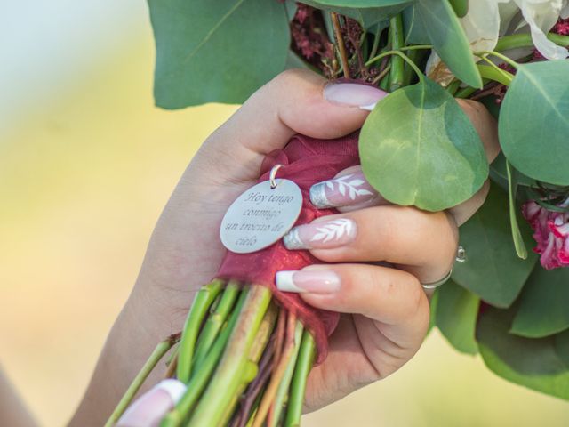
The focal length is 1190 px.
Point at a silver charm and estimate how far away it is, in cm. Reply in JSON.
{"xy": [261, 215], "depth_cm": 35.0}
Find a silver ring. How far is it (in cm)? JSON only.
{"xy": [446, 277], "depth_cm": 37.5}
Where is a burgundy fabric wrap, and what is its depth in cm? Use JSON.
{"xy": [277, 257], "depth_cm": 34.2}
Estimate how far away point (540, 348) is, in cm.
44.7
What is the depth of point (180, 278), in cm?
39.6
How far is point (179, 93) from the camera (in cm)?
39.7
